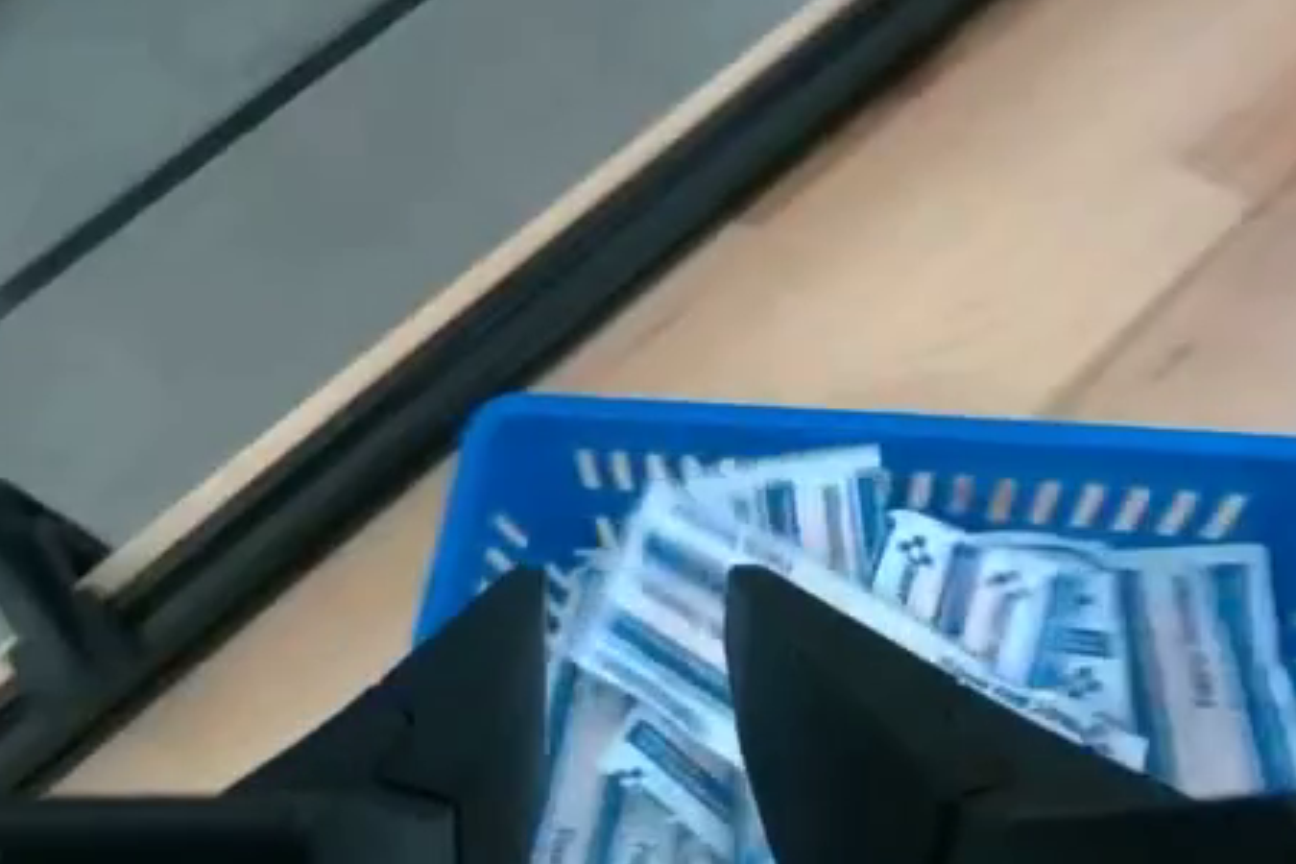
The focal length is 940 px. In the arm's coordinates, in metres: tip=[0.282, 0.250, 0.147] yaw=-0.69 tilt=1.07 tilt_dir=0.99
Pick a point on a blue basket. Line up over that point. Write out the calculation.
Blue basket: pixel (1136, 488)
Spot straight below the gripper: (695, 805)
Gap right in the picture ≈ 0.080 m
Gap up in the picture ≈ 0.039 m
Picture right, in the arm's axes = (cos(yaw), sin(yaw)) = (cos(-0.69), sin(-0.69)) = (0.771, -0.637)
Picture up, in the arm's axes = (-sin(yaw), cos(yaw)) = (0.637, 0.771)
Move = gap right · picture right + gap up · picture up = 0.080 · (0.771, -0.637) + 0.039 · (0.637, 0.771) = (0.087, -0.021) m
Target = tip + move = (0.282, 0.250) + (0.087, -0.021) = (0.369, 0.229) m
Distance to move = √(0.087² + (-0.021)²) = 0.089 m
Lined up already (within 0.02 m)? 0.089 ≥ 0.02, so no
